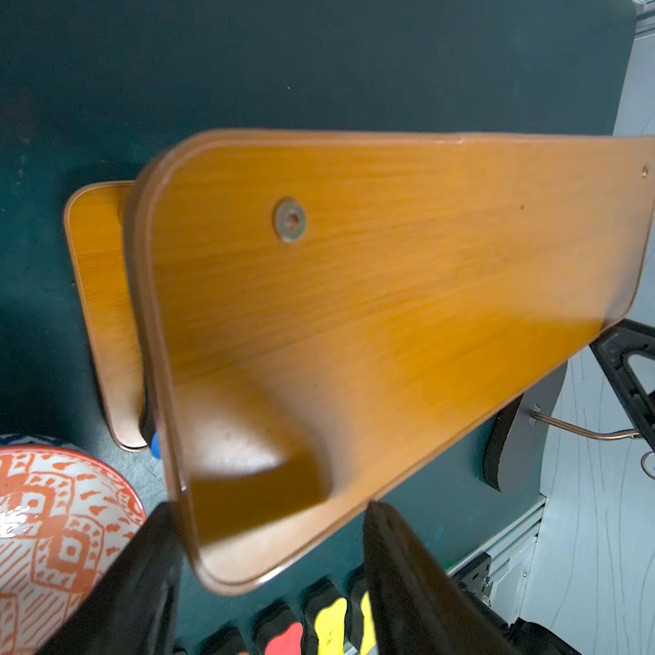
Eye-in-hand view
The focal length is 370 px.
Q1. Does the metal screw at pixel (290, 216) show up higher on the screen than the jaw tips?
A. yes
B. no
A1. A.

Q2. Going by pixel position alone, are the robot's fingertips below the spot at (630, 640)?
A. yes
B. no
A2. B.

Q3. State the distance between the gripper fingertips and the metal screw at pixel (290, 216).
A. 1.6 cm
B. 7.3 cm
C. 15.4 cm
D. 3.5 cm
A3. B.

